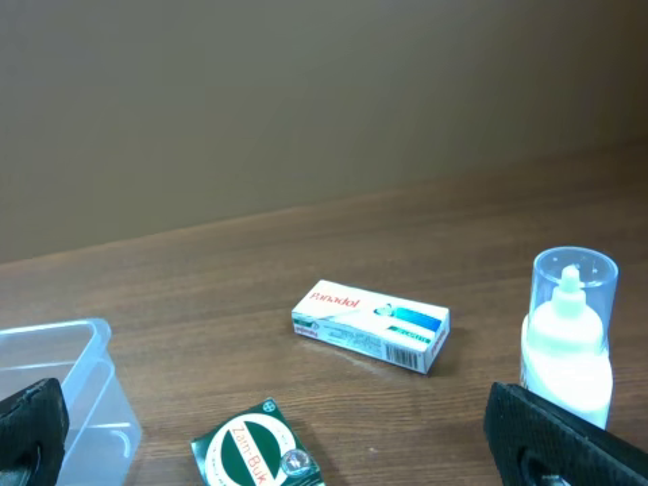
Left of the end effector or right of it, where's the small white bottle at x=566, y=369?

right

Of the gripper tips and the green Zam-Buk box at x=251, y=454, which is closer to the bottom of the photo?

the green Zam-Buk box at x=251, y=454

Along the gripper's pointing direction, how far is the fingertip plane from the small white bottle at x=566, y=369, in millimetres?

72

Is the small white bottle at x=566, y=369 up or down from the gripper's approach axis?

down

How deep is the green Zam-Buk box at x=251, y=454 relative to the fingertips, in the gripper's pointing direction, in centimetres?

11.2

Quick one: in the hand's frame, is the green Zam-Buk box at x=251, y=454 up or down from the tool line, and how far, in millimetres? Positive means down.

153

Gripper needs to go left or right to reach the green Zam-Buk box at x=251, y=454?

left

